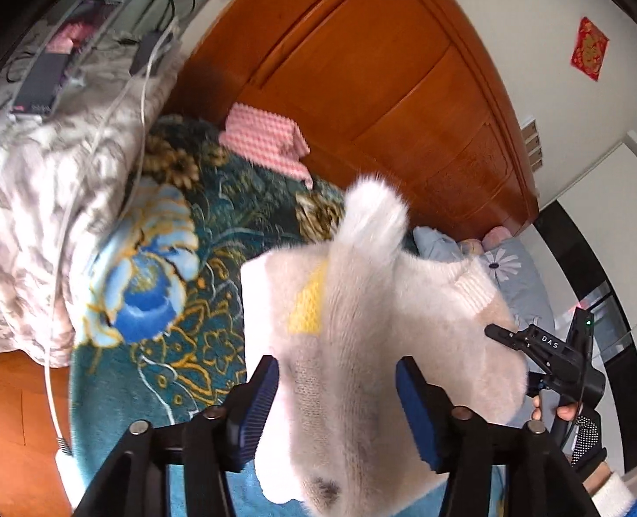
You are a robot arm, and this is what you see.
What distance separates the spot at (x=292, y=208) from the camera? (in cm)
48.4
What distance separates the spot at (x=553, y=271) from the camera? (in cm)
114.6
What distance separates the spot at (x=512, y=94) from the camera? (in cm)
63.3
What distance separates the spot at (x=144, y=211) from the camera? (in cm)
25.9
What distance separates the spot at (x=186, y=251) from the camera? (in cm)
27.5
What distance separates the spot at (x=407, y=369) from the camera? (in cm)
9.6
